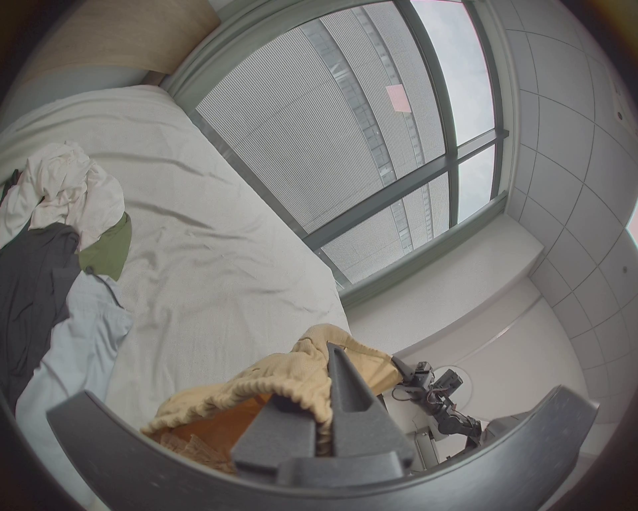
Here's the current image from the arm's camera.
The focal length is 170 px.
Q1. What distance is point (238, 268) from the camera at?
a: 2.090 m
b: 1.078 m
c: 0.556 m
A1. c

Q2. Depth estimate for point (220, 374), please.
a: 0.309 m
b: 0.200 m
c: 0.084 m
d: 0.129 m
A2. a

Q3. How far apart are point (426, 346) and point (435, 329) in real space, point to point?
a: 0.673 m
b: 0.089 m
c: 0.343 m
d: 0.175 m
A3. a

Q4. Of point (253, 150) and point (426, 346), which has the smaller depth?
a: point (426, 346)
b: point (253, 150)
A4. b

